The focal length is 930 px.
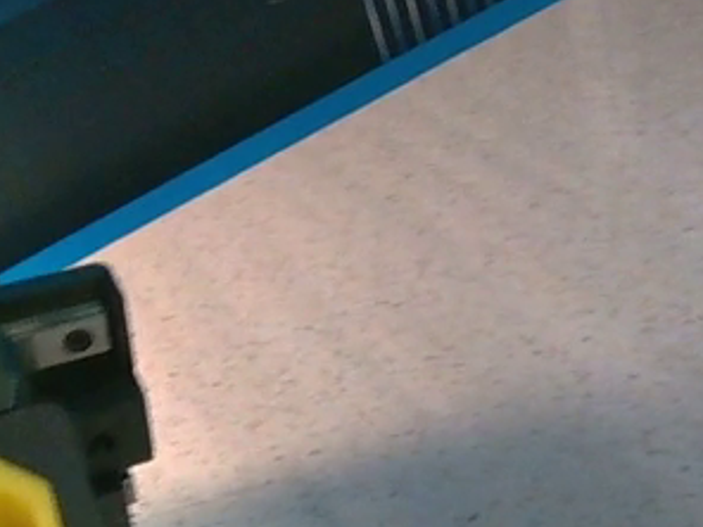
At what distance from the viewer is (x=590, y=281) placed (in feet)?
1.687

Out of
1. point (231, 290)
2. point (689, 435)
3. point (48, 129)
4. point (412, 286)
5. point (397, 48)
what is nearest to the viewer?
point (689, 435)

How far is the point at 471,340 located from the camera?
505 millimetres

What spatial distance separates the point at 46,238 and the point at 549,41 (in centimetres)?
43.6

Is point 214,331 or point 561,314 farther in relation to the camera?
point 214,331

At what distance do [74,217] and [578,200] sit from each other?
16.17 inches

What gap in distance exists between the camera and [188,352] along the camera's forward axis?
0.569 m

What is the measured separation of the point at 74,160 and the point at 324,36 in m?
0.233

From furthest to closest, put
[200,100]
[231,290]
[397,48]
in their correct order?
[397,48] → [200,100] → [231,290]

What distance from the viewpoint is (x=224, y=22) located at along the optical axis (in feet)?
2.463

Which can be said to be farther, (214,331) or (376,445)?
(214,331)

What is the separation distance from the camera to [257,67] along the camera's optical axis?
781 millimetres

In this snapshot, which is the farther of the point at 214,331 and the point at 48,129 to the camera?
the point at 48,129

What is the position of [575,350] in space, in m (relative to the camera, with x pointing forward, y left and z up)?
(0.477, -0.112, -0.044)

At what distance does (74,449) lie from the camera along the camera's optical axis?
0.492 feet

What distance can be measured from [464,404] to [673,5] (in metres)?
0.421

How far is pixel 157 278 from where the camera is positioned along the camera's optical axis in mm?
648

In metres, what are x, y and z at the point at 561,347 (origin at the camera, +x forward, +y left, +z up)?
(0.481, -0.106, -0.043)

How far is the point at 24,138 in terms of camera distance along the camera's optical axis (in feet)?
2.341

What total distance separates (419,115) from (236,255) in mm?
187

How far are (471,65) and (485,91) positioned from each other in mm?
53

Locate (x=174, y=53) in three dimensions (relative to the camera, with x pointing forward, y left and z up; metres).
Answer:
(0.742, 0.142, 0.167)

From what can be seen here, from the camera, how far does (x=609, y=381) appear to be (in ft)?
1.490
